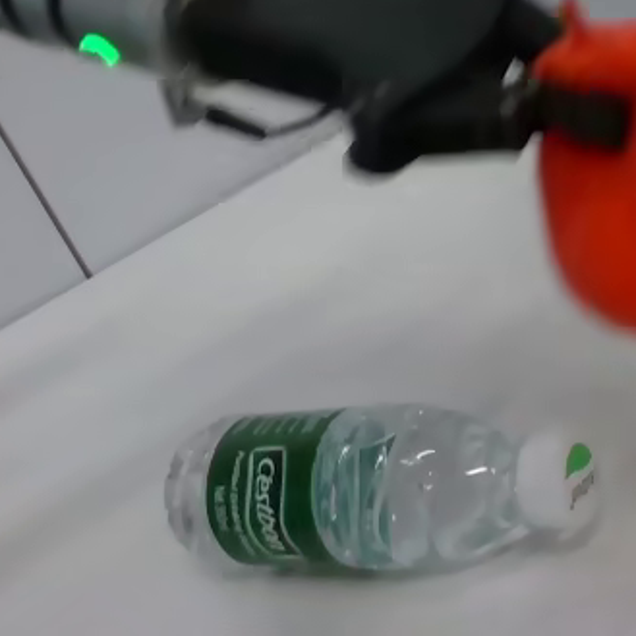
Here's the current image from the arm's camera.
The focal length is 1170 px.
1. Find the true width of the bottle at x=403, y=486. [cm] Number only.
5.8
